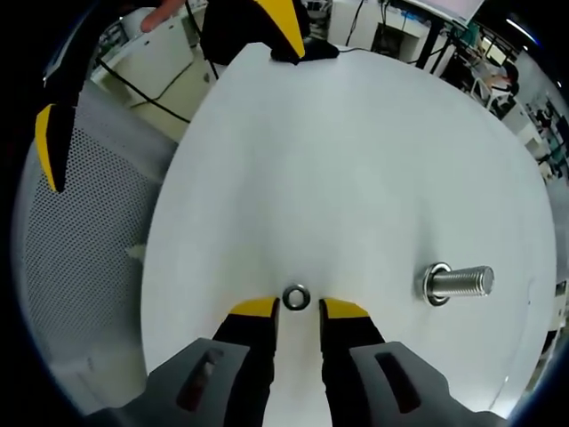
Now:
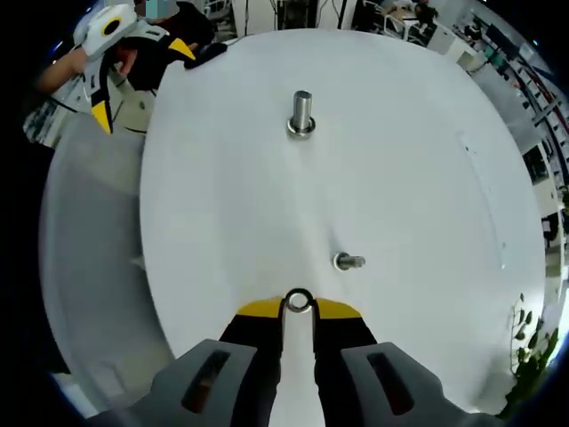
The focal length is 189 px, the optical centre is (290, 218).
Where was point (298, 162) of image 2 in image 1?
[405, 338]
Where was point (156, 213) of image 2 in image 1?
[164, 315]
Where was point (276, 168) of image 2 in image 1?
hidden
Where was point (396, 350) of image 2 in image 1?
on the gripper
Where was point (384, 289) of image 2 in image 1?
out of view
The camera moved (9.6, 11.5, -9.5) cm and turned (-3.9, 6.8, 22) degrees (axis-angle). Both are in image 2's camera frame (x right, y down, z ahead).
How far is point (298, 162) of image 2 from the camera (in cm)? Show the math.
Match in image 1: (405, 338)
Lens distortion: too large to triangulate
Depth ≈ 21.7 cm
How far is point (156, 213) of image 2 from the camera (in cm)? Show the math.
Match in image 1: (164, 315)
Lens distortion: too large to triangulate
Depth ≈ 20.5 cm
